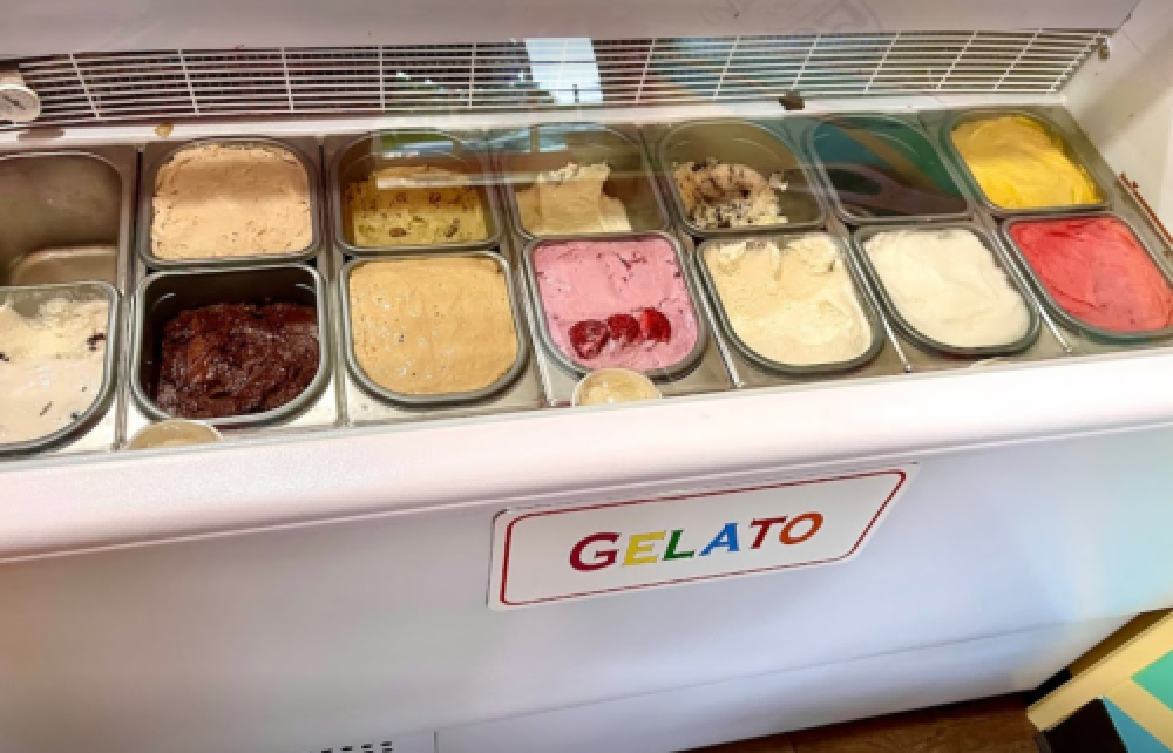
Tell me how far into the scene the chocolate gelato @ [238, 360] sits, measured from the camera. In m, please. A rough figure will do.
1.2 meters.

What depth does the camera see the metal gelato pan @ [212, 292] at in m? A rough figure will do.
Maybe 1.2 meters.

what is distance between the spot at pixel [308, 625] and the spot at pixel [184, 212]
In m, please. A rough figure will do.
It's about 0.4 meters.

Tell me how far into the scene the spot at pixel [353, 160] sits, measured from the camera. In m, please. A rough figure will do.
It's about 1.3 meters away.

